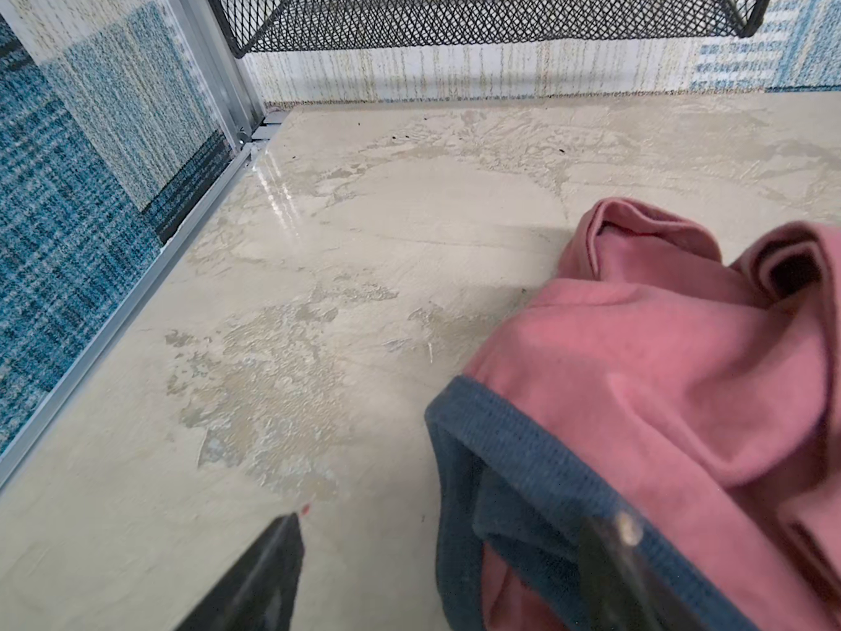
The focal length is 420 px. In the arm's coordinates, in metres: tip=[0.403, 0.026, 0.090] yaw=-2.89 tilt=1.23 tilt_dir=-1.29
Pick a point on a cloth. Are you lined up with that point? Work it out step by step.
Cloth: at (805, 402)
Going straight down, the gripper lands at: (448, 589)
Offset right in the image ≈ 0.087 m
Offset up in the image ≈ 0.020 m
Image right, in the arm's axes = (cos(yaw), sin(yaw)) = (cos(-2.89), sin(-2.89)) = (-0.969, -0.249)
Image up, in the arm's axes = (-sin(yaw), cos(yaw)) = (0.249, -0.969)
Move = offset right · image right + offset up · image up = 0.087 · (-0.969, -0.249) + 0.020 · (0.249, -0.969) = (-0.079, -0.041) m
Target = tip + move = (0.403, 0.026) + (-0.079, -0.041) = (0.324, -0.015) m
Distance to move = √((-0.079)² + (-0.041)²) = 0.089 m
Lined up (within 0.02 m)? 0.089 ≥ 0.02, so no
